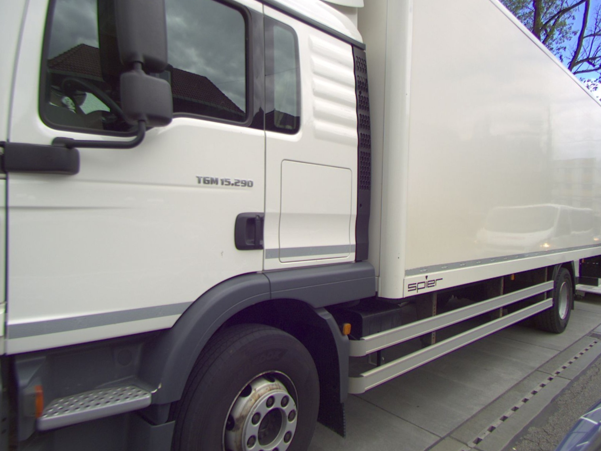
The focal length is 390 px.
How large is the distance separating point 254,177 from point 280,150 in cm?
29

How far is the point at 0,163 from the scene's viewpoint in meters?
1.26

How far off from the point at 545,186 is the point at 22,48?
5106 mm

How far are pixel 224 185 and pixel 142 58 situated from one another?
0.62 metres

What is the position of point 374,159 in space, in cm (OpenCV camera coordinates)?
(52, -45, 281)

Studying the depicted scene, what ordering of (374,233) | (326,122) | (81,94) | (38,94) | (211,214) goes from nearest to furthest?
(38,94)
(81,94)
(211,214)
(326,122)
(374,233)

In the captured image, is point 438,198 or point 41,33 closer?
point 41,33

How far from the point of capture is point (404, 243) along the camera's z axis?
9.01 ft

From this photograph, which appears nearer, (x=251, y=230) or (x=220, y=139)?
(x=220, y=139)

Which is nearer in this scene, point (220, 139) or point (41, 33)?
point (41, 33)

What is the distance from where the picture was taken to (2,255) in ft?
4.31

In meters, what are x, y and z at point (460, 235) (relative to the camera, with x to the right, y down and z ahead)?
(1.30, 0.08, 3.29)

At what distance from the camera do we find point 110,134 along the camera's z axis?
1.40m

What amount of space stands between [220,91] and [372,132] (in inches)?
52.5

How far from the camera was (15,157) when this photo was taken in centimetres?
127

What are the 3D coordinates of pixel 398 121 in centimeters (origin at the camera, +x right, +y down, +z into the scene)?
(66, -67, 269)

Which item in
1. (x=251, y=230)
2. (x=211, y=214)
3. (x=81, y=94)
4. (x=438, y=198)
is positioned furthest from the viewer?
(x=438, y=198)

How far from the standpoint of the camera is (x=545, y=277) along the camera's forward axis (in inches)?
207

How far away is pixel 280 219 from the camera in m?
2.17

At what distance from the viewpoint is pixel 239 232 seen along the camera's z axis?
1.92m

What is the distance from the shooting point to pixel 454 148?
3179 millimetres

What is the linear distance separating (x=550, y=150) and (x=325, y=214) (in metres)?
3.82

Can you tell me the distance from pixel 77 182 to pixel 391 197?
77.9 inches
